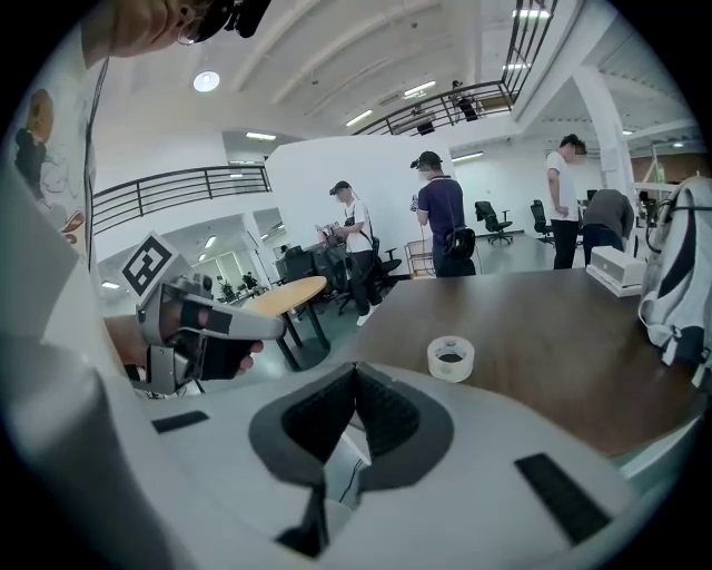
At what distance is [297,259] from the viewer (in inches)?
123.45

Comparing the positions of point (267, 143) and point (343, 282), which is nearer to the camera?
point (343, 282)

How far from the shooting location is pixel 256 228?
3.761 meters

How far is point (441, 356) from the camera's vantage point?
1.325 feet

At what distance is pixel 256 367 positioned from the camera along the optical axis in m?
1.894

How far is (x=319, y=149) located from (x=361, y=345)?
382.4cm

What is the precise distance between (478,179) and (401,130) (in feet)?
8.449

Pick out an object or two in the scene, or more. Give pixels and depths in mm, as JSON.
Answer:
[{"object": "tape", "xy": [451, 357], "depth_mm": 396}]

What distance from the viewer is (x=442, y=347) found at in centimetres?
39.7

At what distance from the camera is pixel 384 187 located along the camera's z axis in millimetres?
2646

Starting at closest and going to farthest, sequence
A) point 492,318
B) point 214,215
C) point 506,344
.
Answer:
1. point 506,344
2. point 492,318
3. point 214,215

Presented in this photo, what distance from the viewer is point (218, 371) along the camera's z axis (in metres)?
0.142

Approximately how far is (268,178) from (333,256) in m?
3.477

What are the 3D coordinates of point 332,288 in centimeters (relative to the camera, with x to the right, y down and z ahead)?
(-47.1, 12.0, 324.3)

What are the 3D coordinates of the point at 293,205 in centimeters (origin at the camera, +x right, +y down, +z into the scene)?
(-153.6, -188.3, 374.6)

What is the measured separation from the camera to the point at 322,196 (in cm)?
327.2

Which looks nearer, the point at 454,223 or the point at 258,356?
the point at 454,223

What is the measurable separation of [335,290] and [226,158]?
4.520 meters
